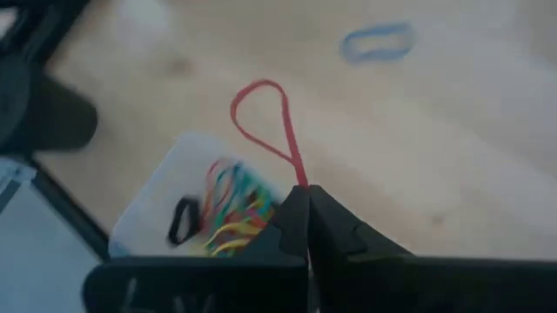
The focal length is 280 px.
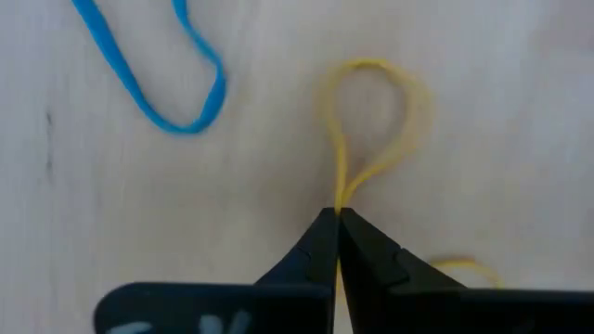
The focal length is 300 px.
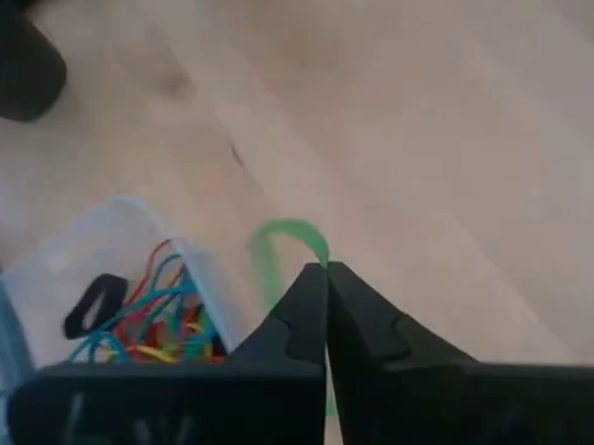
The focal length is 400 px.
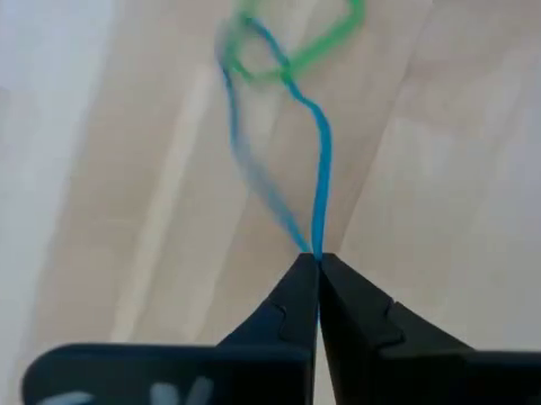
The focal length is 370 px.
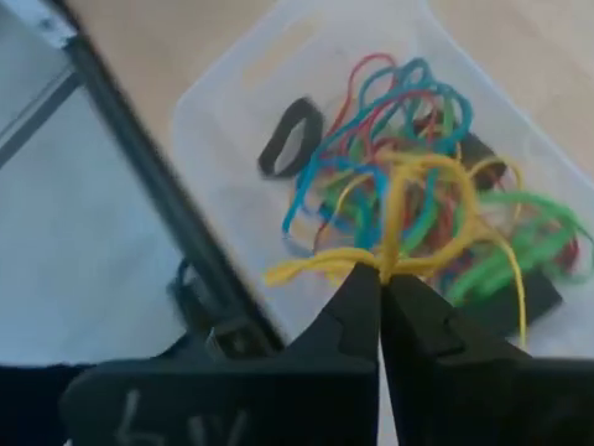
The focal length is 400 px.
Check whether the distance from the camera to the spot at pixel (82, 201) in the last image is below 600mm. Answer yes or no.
yes
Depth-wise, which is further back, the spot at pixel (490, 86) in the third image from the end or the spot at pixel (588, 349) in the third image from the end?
It would be the spot at pixel (490, 86) in the third image from the end.
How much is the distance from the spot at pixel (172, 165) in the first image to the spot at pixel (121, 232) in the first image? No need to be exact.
roughly 104mm
